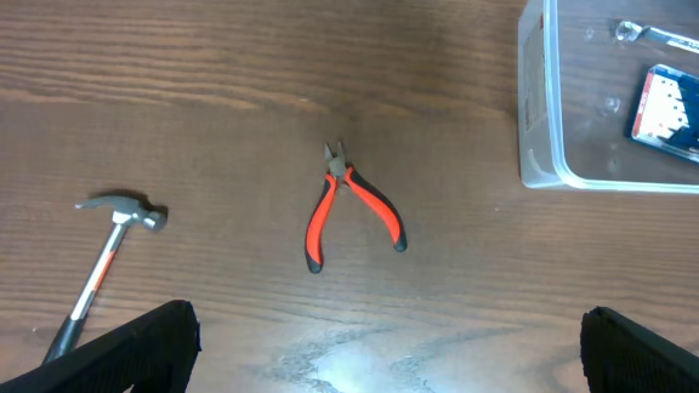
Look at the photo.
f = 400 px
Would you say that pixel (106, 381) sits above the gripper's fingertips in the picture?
No.
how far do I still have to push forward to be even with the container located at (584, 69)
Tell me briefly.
Something like 30.0 centimeters.
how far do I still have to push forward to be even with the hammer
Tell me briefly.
Something like 20.2 centimeters.
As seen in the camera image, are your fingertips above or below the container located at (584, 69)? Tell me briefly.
The fingertips appear below the container located at (584, 69) in the camera image.
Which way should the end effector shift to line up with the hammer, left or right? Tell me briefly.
I'd say left.
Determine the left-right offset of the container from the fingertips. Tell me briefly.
Looks like 17.8 centimeters right.
